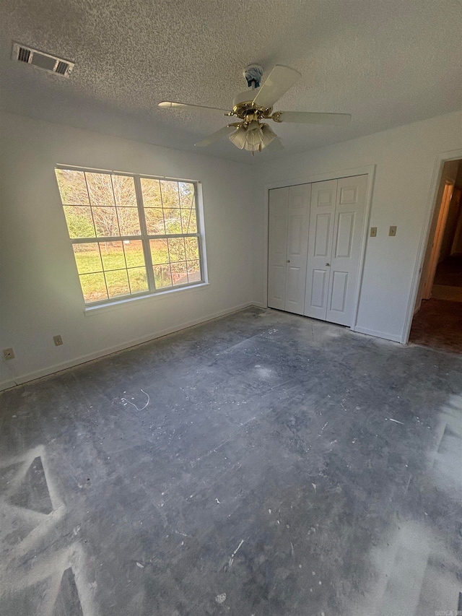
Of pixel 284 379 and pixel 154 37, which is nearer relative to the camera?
pixel 154 37

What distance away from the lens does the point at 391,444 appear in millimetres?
1711

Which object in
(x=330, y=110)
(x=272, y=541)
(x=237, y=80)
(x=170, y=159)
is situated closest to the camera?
(x=272, y=541)

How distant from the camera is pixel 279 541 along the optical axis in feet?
3.95

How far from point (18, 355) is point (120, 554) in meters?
2.19

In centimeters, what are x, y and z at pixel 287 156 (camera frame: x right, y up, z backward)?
(84, 225, -365)

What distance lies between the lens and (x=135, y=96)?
194 centimetres

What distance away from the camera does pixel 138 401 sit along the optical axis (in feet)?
7.34

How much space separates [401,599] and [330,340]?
2467 millimetres

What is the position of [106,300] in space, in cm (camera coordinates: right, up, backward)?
(-155, 9, -307)

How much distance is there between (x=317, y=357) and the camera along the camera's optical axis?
2.87 metres

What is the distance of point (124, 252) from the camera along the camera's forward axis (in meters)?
3.09

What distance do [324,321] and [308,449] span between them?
2.51m

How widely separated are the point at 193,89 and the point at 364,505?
2.98 m

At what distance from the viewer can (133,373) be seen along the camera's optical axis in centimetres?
267

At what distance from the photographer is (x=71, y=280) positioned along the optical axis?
2701 millimetres

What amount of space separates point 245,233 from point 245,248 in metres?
0.26

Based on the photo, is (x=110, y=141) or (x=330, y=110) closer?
(x=330, y=110)

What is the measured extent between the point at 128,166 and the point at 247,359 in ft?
8.73

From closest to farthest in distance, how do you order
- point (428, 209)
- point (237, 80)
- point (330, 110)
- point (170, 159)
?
point (237, 80), point (330, 110), point (428, 209), point (170, 159)

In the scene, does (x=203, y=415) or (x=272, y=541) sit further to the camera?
(x=203, y=415)

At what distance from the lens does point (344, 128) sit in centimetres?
268

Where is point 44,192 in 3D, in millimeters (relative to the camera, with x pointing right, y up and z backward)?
(-1819, 1126, -2402)
